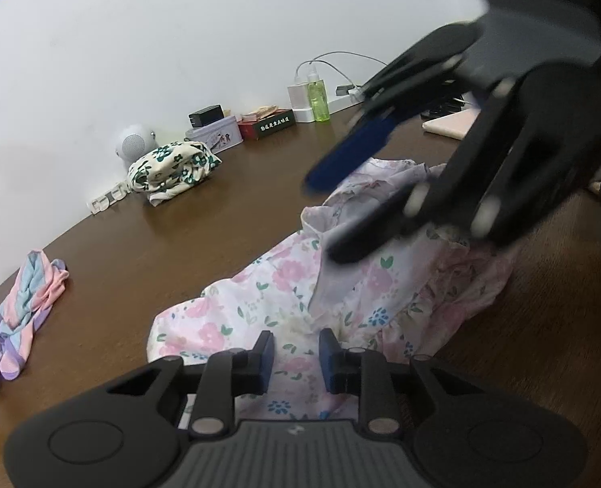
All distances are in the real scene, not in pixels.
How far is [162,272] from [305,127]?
1.431 ft

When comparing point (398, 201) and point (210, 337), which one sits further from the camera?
point (210, 337)

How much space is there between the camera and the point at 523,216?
0.252ft

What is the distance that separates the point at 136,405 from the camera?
0.06 metres

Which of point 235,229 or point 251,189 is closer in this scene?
point 235,229

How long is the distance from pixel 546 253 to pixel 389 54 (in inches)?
33.72

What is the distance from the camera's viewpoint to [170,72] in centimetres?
52.7

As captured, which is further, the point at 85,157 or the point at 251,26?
the point at 251,26

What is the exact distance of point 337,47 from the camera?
0.69 meters

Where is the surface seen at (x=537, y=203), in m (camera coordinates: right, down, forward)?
(0.077, -0.015, 0.074)

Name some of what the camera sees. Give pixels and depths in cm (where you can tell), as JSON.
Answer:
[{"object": "folded cream-and-green floral garment", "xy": [173, 170], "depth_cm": 41.6}, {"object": "green bottle", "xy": [318, 98], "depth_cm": 58.5}, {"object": "brown table", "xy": [177, 242], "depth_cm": 31.8}, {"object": "pastel striped garment", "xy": [24, 311]}, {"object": "tin", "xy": [217, 136], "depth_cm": 57.1}, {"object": "pink floral garment", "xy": [281, 299], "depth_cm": 17.2}]

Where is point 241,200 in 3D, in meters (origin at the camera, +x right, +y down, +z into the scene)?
(-0.073, -0.054, 0.362)

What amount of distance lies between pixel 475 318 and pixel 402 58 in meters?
0.17

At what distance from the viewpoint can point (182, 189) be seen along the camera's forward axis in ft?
1.44

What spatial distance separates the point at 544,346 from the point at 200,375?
187 mm

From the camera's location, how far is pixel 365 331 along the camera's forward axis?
0.474ft

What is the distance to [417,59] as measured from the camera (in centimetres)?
14.2

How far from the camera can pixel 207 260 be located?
10.79 inches
